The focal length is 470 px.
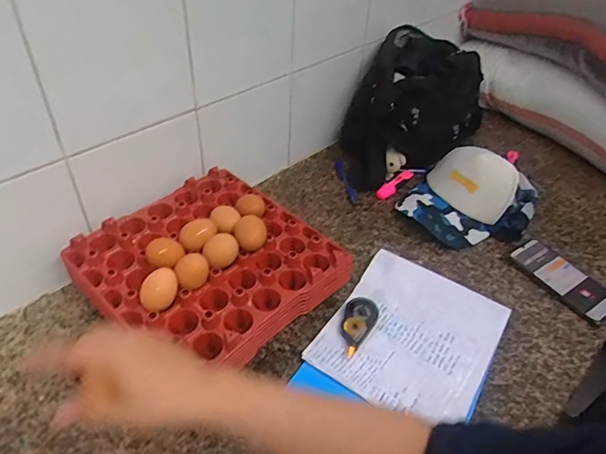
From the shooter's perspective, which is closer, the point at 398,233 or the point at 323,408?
the point at 323,408

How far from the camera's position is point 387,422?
0.395 m

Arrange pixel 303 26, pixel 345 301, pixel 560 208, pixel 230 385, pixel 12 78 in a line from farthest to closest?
1. pixel 560 208
2. pixel 303 26
3. pixel 345 301
4. pixel 12 78
5. pixel 230 385

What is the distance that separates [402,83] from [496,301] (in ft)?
1.354

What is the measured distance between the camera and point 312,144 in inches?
39.37

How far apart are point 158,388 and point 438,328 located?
0.430 metres

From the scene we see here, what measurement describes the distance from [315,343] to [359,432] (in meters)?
0.273

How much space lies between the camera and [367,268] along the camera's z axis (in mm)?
741

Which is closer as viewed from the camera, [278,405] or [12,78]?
[278,405]

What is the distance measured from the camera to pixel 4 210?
0.605 m

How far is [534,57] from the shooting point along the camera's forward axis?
1.086 m

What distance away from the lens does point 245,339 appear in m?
0.560

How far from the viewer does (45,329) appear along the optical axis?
65.7 centimetres

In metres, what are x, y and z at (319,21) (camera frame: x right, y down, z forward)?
(0.029, -0.354, 0.811)

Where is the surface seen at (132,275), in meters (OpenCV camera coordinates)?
(-0.227, 0.064, 0.633)

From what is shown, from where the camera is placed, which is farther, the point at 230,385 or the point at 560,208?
the point at 560,208

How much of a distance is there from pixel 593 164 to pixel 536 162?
0.113m

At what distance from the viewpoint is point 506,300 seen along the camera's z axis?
73.9 centimetres

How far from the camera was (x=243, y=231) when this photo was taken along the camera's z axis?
64.1cm

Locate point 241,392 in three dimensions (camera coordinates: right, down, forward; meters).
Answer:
(-0.048, 0.129, 0.374)

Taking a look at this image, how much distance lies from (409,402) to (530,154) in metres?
0.768

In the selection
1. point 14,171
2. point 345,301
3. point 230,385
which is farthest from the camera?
point 345,301

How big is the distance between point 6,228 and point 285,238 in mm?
367
